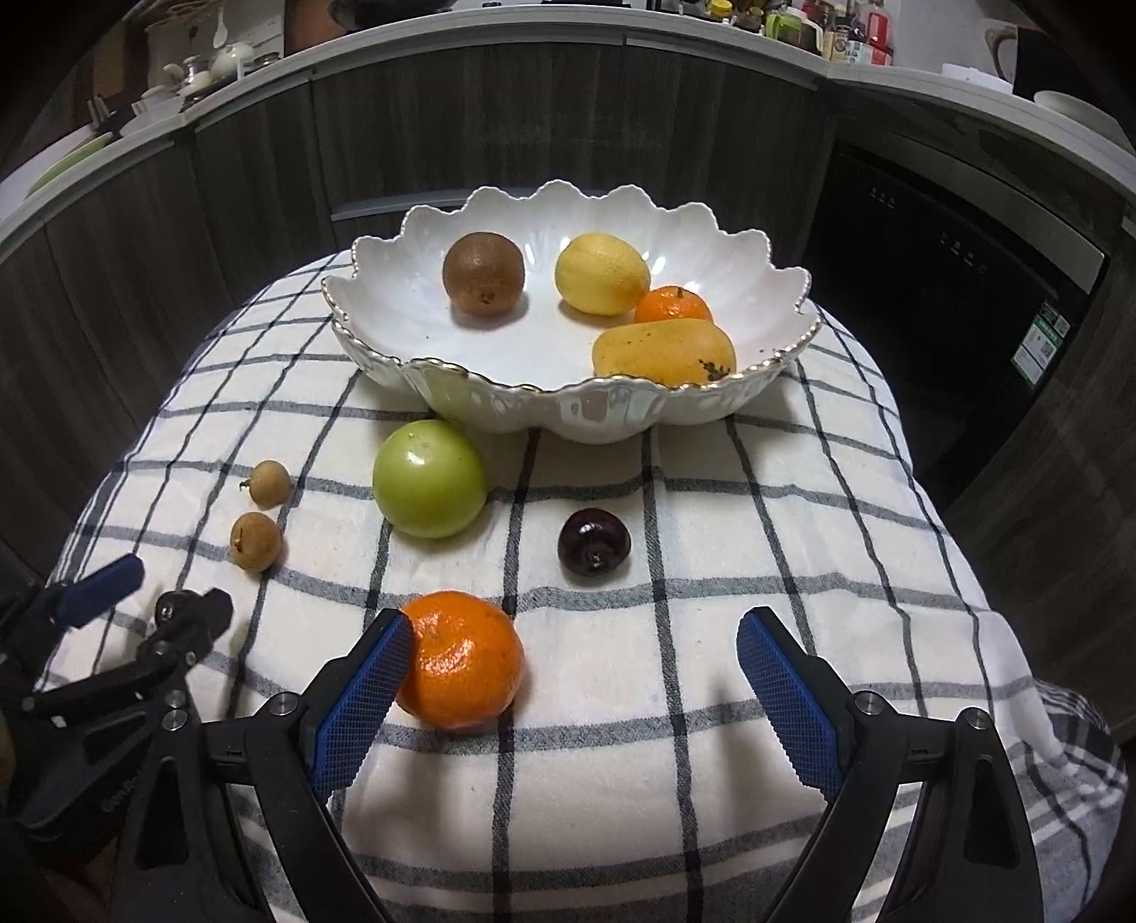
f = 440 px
Can you estimate how wide the cherry actually is?
1) 49 mm 2) 28 mm 3) 15 mm 4) 88 mm
2)
Camera distance of the green apple?
1) 78 mm 2) 39 mm 3) 155 mm
3)
Quick one: depth of the cherry?
1) 114 mm 2) 161 mm
2)
How far would I have to move to get from the tangerine seen at column 462, row 661 to the cherry seen at column 593, row 544 in a straight line?
1) 67 mm 2) 108 mm 3) 174 mm
1)
